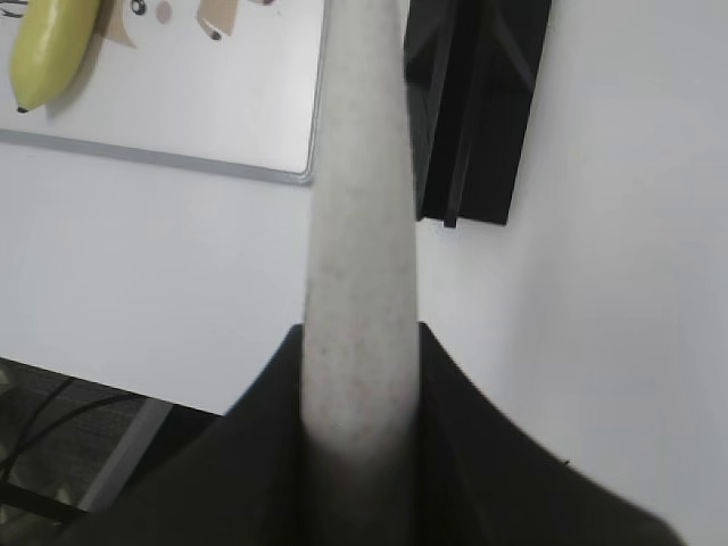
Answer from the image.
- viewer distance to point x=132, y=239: 0.379 m
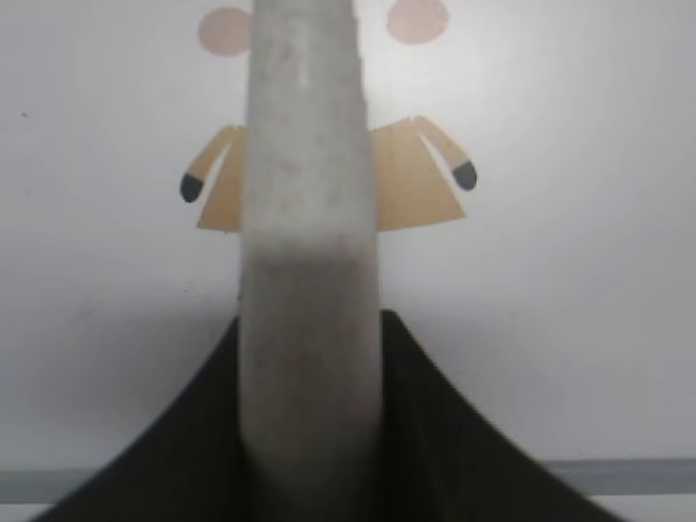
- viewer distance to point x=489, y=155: 0.146 m
